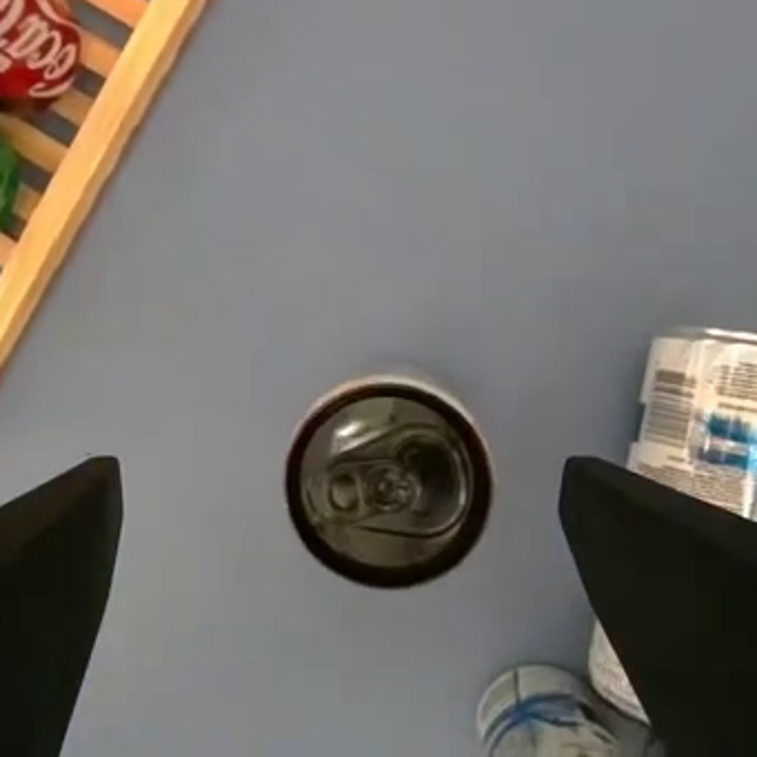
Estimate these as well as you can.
the silver can at (538, 711) depth along approach from the gripper tips - 129 millimetres
Camera frame vertical offset sign from the tool axis for the silver can at (538, 711) - Down
the silver can at (538, 711) side relative to gripper (left/right) - Right
